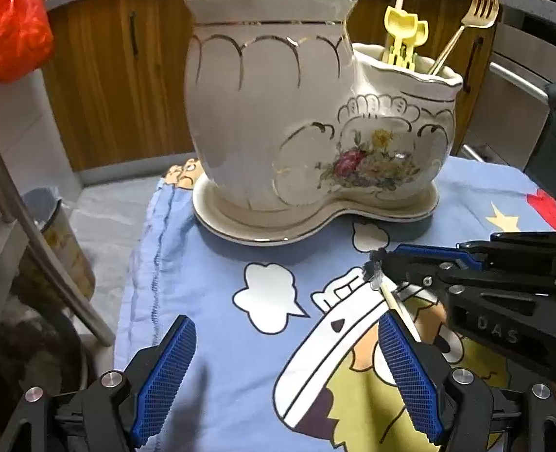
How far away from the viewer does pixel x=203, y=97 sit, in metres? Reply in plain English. From where the picture was taken, pixel x=203, y=97 is about 0.126 m away.
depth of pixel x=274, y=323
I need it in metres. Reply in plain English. The z-distance from the camera to pixel x=274, y=323 is 0.158 m.
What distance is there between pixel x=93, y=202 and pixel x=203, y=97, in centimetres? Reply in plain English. The distance from pixel x=93, y=202 to pixel x=203, y=97 is 111.3 cm.
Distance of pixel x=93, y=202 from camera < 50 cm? nope
